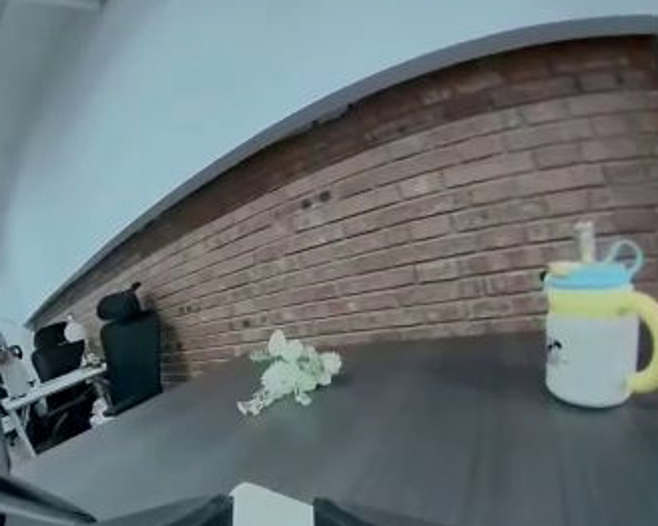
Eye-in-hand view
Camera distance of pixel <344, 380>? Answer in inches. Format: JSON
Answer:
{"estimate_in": 21.8}
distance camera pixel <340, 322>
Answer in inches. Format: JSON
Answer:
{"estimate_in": 38.6}
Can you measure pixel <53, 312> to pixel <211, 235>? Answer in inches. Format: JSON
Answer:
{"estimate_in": 98.6}
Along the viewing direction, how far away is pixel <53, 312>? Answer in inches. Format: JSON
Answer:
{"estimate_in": 88.4}
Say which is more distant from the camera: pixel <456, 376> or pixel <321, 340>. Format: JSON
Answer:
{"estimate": "pixel <321, 340>"}
